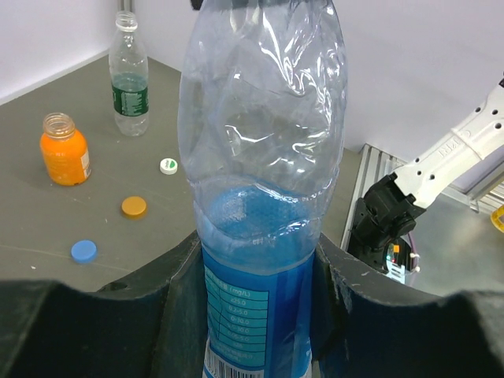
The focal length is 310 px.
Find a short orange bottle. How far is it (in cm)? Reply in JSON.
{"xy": [64, 146], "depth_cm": 45.7}
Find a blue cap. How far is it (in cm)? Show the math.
Position in the image: (84, 250)
Edges: (71, 252), (96, 252)
Size in the image = 96 - 71 = 25 px
Actual size: about 3.4 cm
Depth = focal length * actual size / size in the image = 310 * 3.4 / 25 = 42.2 cm
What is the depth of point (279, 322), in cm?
10.3
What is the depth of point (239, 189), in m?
0.091
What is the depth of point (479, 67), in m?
0.617
